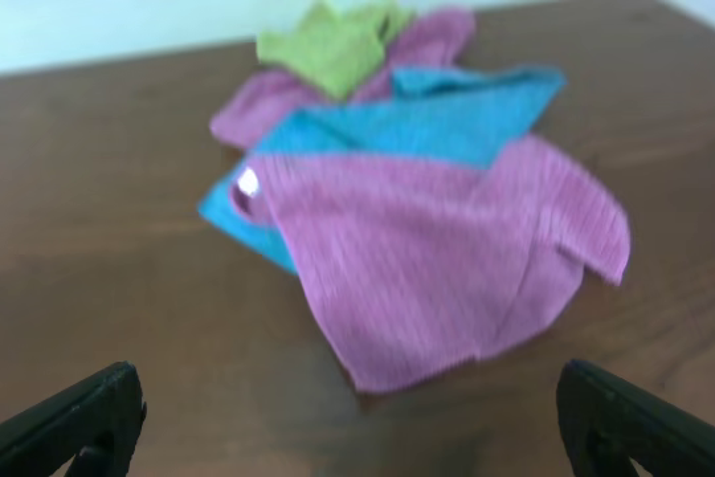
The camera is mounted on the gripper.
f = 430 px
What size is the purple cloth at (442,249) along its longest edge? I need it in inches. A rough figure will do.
Roughly 8 inches.
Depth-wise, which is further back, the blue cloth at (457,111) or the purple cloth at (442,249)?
The blue cloth.
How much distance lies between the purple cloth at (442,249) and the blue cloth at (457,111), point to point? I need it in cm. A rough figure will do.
Roughly 14 centimetres.
